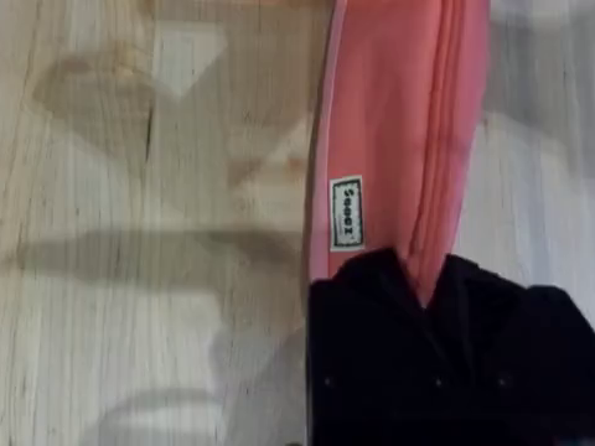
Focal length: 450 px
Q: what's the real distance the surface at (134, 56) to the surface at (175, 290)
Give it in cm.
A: 13.6cm
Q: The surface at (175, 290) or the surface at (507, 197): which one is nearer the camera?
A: The surface at (175, 290)
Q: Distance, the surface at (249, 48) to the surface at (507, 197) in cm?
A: 18.8cm
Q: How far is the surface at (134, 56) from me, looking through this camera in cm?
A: 26.0cm
